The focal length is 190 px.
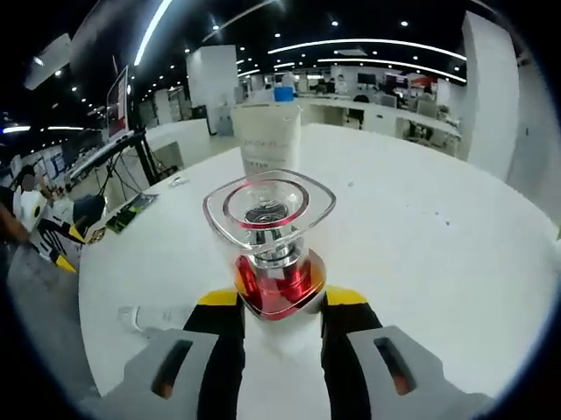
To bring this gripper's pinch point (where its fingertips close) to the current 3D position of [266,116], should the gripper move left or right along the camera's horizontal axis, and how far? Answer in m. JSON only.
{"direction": "left", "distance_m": 0.022}

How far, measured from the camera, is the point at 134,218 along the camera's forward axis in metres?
0.341

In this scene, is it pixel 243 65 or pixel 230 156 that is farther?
pixel 243 65

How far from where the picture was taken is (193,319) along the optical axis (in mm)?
67

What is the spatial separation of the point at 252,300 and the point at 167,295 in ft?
0.608

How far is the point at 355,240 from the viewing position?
25.1cm

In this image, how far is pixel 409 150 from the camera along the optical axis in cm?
56.2

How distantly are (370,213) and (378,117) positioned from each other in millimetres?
1957

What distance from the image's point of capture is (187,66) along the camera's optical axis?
11.282 ft

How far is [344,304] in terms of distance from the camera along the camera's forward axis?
82 millimetres

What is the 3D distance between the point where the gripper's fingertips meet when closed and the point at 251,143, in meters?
0.108

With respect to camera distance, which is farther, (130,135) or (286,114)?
(130,135)

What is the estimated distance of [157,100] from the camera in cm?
394.6

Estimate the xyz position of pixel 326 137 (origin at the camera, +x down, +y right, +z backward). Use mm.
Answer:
(-276, 176, -693)

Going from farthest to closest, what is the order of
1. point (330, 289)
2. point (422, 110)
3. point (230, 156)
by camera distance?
point (422, 110) → point (230, 156) → point (330, 289)

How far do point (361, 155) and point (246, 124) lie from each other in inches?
19.15

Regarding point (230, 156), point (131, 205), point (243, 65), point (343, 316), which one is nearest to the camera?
point (343, 316)

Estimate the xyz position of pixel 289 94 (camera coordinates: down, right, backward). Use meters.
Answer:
(-1.815, 0.119, -2.593)

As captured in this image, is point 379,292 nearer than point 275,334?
No

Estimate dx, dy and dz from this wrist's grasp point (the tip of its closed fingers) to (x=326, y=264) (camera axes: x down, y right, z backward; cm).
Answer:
(1.8, 4.4, -9.4)

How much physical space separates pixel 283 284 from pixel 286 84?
194.33 inches

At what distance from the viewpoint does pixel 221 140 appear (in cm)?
372.6

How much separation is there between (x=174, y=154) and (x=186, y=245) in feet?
6.156

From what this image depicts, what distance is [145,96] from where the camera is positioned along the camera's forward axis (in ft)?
11.788

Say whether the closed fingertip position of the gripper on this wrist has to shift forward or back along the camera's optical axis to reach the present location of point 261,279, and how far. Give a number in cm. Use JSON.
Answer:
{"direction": "back", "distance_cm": 4.1}

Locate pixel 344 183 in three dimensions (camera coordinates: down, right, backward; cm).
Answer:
(-5.1, 13.3, -38.4)

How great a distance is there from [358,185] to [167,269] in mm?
388
